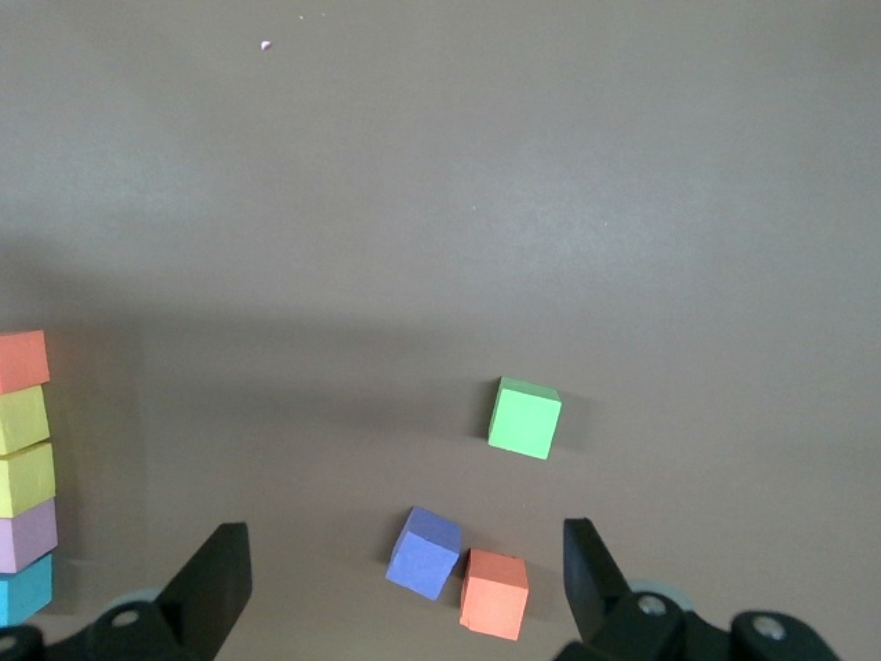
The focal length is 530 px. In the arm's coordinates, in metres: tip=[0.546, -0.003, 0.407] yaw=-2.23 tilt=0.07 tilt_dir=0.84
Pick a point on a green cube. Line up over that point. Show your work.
Green cube: pixel (527, 406)
Where the gripper would land: (457, 345)
Gap right in the image: about 0.070 m
Gap up in the image: about -0.053 m
Image right, in the arm's axes = (cos(yaw), sin(yaw)) = (cos(-2.23), sin(-2.23)) = (-0.612, -0.790)
Image up, in the arm's axes = (-sin(yaw), cos(yaw)) = (0.790, -0.612)
Move = gap right * image right + gap up * image up = 0.070 * (-0.612, -0.790) + (-0.053) * (0.790, -0.612) = (-0.085, -0.023) m
Target = tip + move = (0.546, -0.003) + (-0.085, -0.023) = (0.461, -0.026) m
Distance to move = sqrt((-0.085)^2 + (-0.023)^2) = 0.088 m
Lined up before the move (within 0.02 m)? 0.088 >= 0.02, so no
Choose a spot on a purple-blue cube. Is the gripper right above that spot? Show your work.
Purple-blue cube: pixel (427, 551)
Where the gripper would land: (457, 345)
Gap right in the image: about -0.031 m
Gap up in the image: about -0.204 m
Image right, in the arm's axes = (cos(yaw), sin(yaw)) = (cos(-2.23), sin(-2.23)) = (-0.612, -0.790)
Image up, in the arm's axes = (-sin(yaw), cos(yaw)) = (0.790, -0.612)
Move = gap right * image right + gap up * image up = -0.031 * (-0.612, -0.790) + (-0.204) * (0.790, -0.612) = (-0.142, 0.149) m
Target = tip + move = (0.546, -0.003) + (-0.142, 0.149) = (0.404, 0.146) m
Distance to move = sqrt((-0.142)^2 + 0.149^2) = 0.206 m
Lined up (within 0.02 m)? 0.206 >= 0.02, so no
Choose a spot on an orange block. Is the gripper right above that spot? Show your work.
Orange block: pixel (497, 585)
Where the gripper would land: (457, 345)
Gap right in the image: about 0.040 m
Gap up in the image: about -0.243 m
Image right, in the arm's axes = (cos(yaw), sin(yaw)) = (cos(-2.23), sin(-2.23)) = (-0.612, -0.790)
Image up, in the arm's axes = (-sin(yaw), cos(yaw)) = (0.790, -0.612)
Move = gap right * image right + gap up * image up = 0.040 * (-0.612, -0.790) + (-0.243) * (0.790, -0.612) = (-0.216, 0.117) m
Target = tip + move = (0.546, -0.003) + (-0.216, 0.117) = (0.330, 0.114) m
Distance to move = sqrt((-0.216)^2 + 0.117^2) = 0.246 m
Lined up (within 0.02 m)? 0.246 >= 0.02, so no
